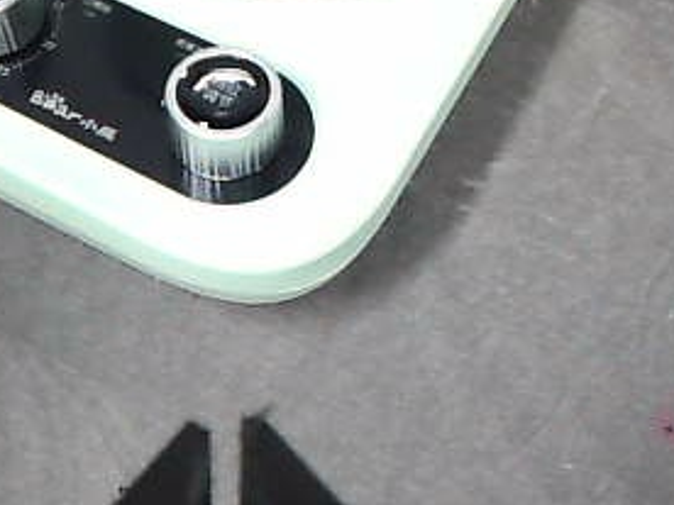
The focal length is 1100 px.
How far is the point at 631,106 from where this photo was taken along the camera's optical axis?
397 millimetres

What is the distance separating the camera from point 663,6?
420mm

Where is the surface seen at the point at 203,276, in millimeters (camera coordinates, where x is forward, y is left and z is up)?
(303, 37, -7)

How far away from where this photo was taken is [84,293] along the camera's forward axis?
1.150 feet

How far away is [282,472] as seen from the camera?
10.9 cm

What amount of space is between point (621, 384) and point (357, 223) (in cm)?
10.2

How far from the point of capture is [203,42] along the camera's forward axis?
0.329 m

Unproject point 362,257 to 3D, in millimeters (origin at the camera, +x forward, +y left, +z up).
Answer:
(363, -8, -2)

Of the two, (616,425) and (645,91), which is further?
(645,91)

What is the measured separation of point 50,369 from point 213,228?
79 millimetres

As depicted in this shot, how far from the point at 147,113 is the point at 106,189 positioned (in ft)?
0.089

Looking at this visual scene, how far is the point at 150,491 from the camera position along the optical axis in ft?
0.339

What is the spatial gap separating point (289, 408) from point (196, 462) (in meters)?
0.230

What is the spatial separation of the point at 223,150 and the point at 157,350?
0.257 ft

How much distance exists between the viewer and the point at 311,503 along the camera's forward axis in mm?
102

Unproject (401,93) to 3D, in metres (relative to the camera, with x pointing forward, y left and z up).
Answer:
(0.328, -0.019, 0.047)

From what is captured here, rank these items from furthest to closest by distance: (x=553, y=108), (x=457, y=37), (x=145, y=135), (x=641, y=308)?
(x=553, y=108) > (x=641, y=308) > (x=457, y=37) > (x=145, y=135)

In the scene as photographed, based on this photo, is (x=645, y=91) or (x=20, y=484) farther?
(x=645, y=91)

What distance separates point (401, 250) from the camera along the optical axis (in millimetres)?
366

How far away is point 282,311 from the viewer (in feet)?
1.156

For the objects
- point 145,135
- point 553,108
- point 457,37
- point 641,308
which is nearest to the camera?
point 145,135

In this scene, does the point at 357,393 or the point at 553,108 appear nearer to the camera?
the point at 357,393

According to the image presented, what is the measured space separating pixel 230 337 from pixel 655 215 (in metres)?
0.146
